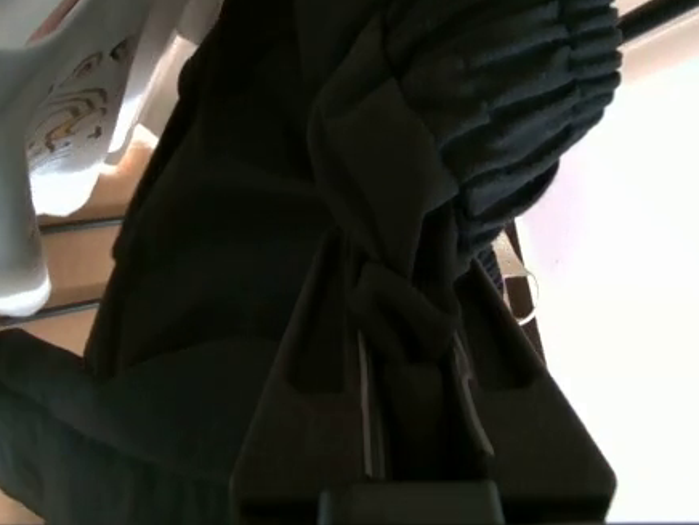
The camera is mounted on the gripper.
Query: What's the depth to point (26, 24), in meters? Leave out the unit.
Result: 0.176
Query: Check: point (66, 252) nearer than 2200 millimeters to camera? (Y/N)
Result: Y
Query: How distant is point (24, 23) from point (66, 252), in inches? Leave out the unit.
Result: 40.5
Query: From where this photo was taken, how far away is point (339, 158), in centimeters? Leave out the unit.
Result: 10.6
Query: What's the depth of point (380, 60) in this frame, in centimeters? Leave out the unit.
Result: 10.0
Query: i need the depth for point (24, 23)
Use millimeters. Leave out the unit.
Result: 176
